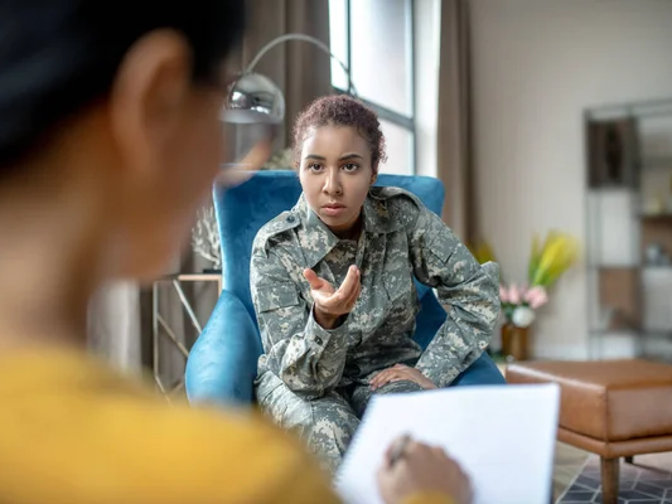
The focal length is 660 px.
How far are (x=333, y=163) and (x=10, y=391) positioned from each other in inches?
44.2

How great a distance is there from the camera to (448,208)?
15.1 ft

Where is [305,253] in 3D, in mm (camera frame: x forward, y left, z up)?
(1392, 64, -4)

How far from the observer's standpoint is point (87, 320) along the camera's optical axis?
33 cm

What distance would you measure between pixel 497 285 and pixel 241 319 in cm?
58

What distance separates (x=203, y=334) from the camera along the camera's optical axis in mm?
1443

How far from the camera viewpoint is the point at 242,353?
1.35 metres

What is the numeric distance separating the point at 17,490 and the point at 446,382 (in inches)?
47.3

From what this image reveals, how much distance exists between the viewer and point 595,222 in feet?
14.9

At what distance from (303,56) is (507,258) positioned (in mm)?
2439

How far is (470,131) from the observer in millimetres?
4978

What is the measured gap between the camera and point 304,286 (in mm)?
1373

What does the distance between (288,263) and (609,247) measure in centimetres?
373

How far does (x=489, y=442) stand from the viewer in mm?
445

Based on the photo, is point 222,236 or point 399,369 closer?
point 399,369

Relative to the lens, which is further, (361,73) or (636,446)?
(361,73)

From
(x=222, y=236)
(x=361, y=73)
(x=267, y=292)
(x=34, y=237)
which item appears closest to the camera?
(x=34, y=237)

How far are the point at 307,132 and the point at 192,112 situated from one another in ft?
3.57

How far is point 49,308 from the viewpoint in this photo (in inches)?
11.6

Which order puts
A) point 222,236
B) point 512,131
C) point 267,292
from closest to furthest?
1. point 267,292
2. point 222,236
3. point 512,131

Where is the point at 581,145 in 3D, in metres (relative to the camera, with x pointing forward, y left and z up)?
(4.70, -1.73, 0.75)

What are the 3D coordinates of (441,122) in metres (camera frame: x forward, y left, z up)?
(4.62, -0.73, 0.90)
